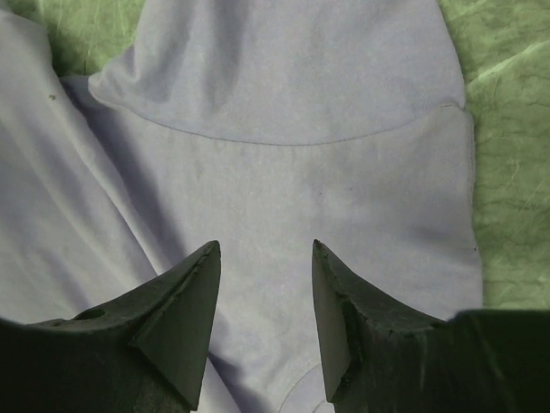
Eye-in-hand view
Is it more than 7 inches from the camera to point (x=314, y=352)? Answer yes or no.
yes
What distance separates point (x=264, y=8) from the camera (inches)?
7.5 inches
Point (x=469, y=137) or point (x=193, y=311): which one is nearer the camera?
point (x=193, y=311)
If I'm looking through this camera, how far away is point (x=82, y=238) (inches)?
10.8 inches
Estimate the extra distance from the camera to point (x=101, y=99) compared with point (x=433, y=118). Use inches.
2.5 inches
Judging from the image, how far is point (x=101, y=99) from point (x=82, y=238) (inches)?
4.3 inches
